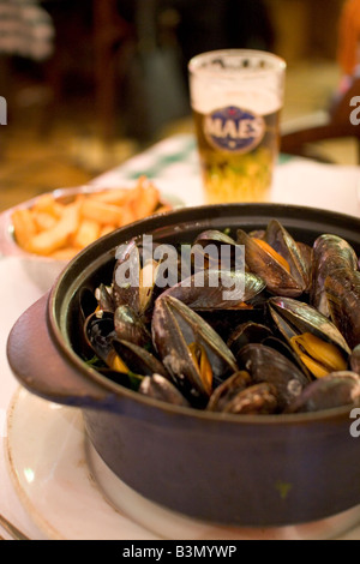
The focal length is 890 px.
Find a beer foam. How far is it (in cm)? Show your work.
Position in the image: (234, 99)
Edges: (191, 95), (281, 102)
Apparent size = sqrt((281 - 191)^2 + (102 - 95)^2) = 90 px
Real size: about 6.9 cm
Distance from the camera = focal length * real size / apparent size = 890 * 6.9 / 90 = 68.2 cm
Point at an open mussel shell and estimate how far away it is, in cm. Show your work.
Position in the image: (217, 289)
Edges: (162, 294), (264, 287)
Apparent size = sqrt((264 - 162)^2 + (294 - 287)^2) = 102 px
Real size: about 5.8 cm
Distance from the camera = focal length * real size / apparent size = 890 * 5.8 / 102 = 50.6 cm
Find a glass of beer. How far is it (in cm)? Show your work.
Position in the image: (238, 121)
Edges: (237, 49), (238, 202)
Apparent size = sqrt((238 - 237)^2 + (202 - 49)^2) = 153 px
Real size: about 11.9 cm
Distance from the camera = focal length * real size / apparent size = 890 * 11.9 / 153 = 69.2 cm
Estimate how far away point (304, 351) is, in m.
0.496
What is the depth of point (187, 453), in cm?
43.8
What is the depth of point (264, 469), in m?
0.438
